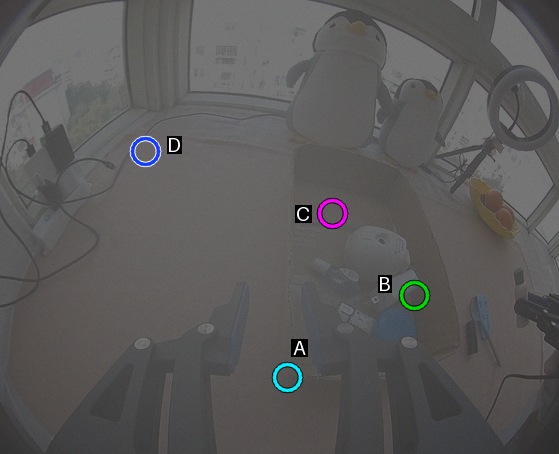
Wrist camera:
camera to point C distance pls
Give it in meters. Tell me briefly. 0.271 meters from the camera.
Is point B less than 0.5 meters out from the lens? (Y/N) Y.
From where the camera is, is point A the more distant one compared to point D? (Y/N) N.
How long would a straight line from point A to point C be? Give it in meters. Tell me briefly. About 0.199 meters apart.
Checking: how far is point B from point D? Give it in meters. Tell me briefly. Around 0.466 meters.
